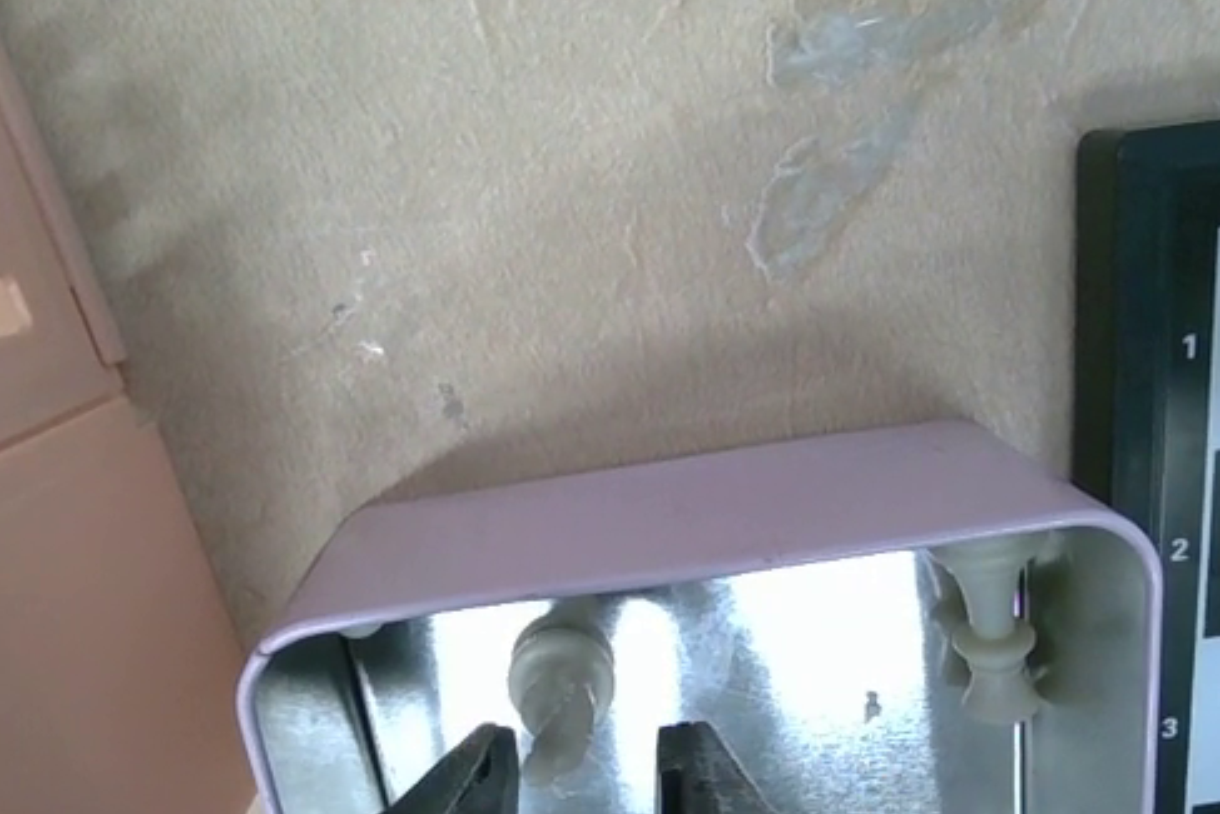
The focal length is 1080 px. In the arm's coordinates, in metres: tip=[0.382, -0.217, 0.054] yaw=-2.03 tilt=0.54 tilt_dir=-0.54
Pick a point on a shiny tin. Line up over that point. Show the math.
Shiny tin: at (685, 512)
Where the gripper would land: (600, 682)
Gap right in the picture ≈ 0.012 m
Gap up in the picture ≈ 0.030 m
Picture right, in the arm's axes = (cos(yaw), sin(yaw)) = (cos(-2.03), sin(-2.03)) = (-0.443, -0.896)
Picture up, in the arm's axes = (-sin(yaw), cos(yaw)) = (0.896, -0.443)
Move = gap right * picture right + gap up * picture up = 0.012 * (-0.443, -0.896) + 0.030 * (0.896, -0.443) = (0.022, -0.024) m
New position = tip + move = (0.382, -0.217) + (0.022, -0.024) = (0.404, -0.241) m
Length of the move = sqrt(0.022^2 + (-0.024)^2) = 0.033 m
Lined up already (within 0.02 m)? 0.033 >= 0.02, so no
